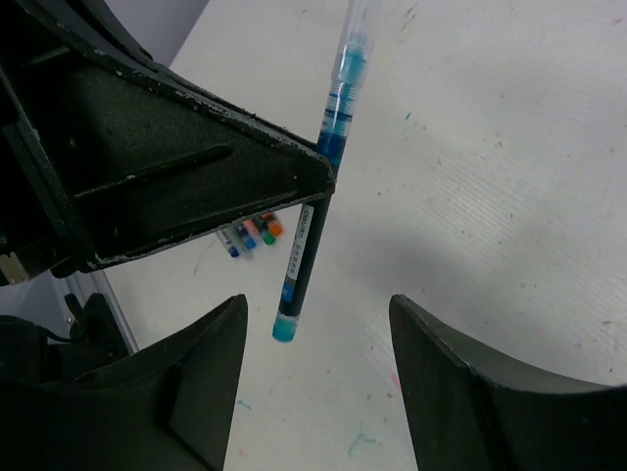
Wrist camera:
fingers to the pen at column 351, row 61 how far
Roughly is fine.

I estimate 8 cm.

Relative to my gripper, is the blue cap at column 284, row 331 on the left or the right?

Looks like left.

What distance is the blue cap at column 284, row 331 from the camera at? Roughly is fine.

About 15 cm.

